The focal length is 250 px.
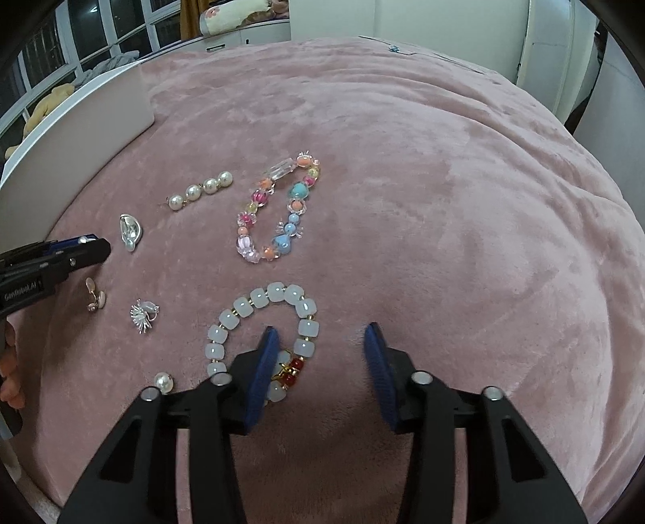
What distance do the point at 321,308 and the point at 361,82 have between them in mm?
309

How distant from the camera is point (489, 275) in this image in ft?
0.391

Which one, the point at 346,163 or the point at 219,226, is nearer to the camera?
the point at 219,226

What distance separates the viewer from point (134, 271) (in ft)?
0.444

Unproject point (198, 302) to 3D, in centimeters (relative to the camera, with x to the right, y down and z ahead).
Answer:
(-7.0, 1.9, 12.7)

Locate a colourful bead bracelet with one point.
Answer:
(278,209)

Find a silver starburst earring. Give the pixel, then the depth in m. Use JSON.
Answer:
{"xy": [143, 315], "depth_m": 0.120}

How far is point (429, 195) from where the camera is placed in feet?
0.494

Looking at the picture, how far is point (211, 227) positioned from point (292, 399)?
115 mm

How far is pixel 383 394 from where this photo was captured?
81mm

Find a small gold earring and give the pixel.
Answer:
(96, 300)

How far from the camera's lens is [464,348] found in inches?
4.08

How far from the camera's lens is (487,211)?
0.141 m

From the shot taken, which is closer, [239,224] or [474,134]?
[239,224]

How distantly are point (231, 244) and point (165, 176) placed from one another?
109 millimetres

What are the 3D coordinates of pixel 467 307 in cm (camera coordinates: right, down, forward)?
(7.6, 2.0, 11.3)

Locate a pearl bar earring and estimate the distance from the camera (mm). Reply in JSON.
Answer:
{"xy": [200, 190], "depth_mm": 164}

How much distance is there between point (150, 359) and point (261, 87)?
332mm

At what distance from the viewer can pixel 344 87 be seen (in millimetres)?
251

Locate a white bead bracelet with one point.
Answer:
(262, 335)

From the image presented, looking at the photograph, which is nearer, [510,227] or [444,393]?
[444,393]

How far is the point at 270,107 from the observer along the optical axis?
22.6 centimetres
